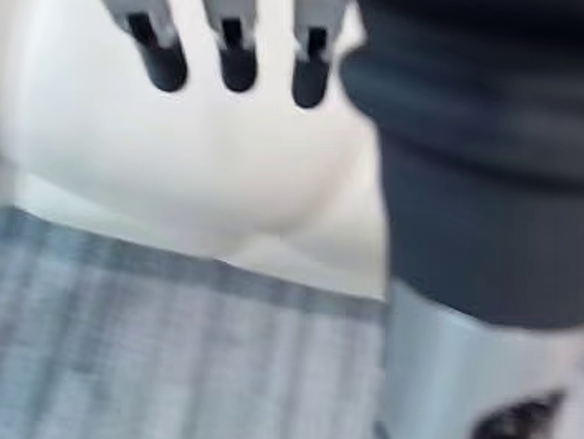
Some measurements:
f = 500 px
[INFO] lens-to-surface at column 503, row 221 distance (cm): 7
[INFO] the surface at column 417, row 411 distance from lens (cm): 10
[INFO] range to the surface at column 301, row 307 (cm): 65
[INFO] farther one between the surface at column 397, row 400 and the surface at column 454, row 32: surface at column 397, row 400
[INFO] front-most of the surface at column 440, row 197, the surface at column 215, row 277: surface at column 440, row 197
[INFO] the surface at column 397, row 400 to the surface at column 215, row 277 dist (cm): 52
[INFO] true distance the surface at column 417, row 411 to the surface at column 454, row 32 (cm): 7
[INFO] the surface at column 440, row 197 to the surface at column 503, row 221 dist (cm): 1
